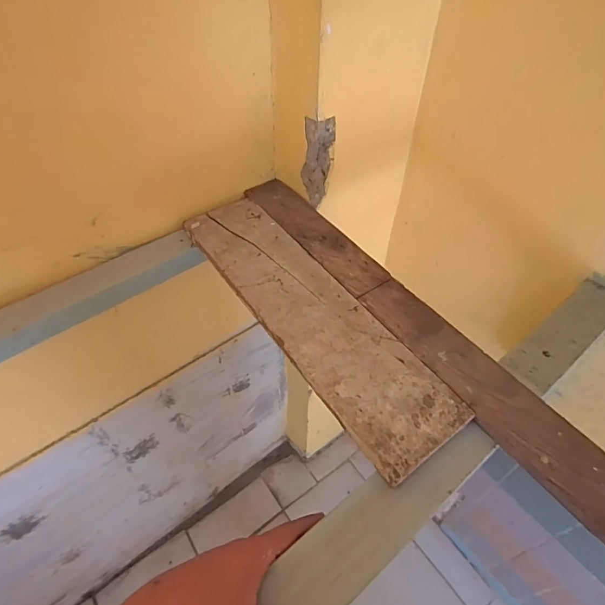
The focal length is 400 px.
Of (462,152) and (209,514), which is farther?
(209,514)

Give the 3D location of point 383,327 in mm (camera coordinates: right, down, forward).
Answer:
(103, 31, 503)

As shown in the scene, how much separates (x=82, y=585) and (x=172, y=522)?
25.9cm

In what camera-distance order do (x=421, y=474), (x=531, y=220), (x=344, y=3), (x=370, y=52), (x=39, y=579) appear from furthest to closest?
1. (x=39, y=579)
2. (x=531, y=220)
3. (x=370, y=52)
4. (x=344, y=3)
5. (x=421, y=474)

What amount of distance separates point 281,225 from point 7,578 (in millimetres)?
993

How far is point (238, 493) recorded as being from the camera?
1381mm

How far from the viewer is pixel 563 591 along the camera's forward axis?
3.232 ft

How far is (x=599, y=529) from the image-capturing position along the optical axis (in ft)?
1.182

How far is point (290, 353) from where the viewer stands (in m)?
0.477

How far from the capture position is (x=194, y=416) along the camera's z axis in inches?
39.56

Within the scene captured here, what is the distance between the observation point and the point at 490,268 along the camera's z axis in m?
0.731

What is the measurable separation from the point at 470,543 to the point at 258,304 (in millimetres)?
1171

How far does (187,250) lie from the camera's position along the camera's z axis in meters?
0.630

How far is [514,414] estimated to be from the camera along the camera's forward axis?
42.6 cm

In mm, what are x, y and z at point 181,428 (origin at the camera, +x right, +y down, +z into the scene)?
(-297, 307, 1002)

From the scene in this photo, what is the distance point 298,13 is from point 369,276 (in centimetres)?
35.9

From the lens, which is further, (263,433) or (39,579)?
(263,433)

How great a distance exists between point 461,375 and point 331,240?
275mm

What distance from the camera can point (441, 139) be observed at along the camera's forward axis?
2.314 ft

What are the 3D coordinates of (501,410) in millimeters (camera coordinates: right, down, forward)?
(215, 115, 430)

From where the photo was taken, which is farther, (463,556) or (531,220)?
(463,556)

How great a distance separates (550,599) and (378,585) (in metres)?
0.448

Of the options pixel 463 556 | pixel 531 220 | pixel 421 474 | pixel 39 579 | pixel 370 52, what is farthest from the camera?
pixel 463 556
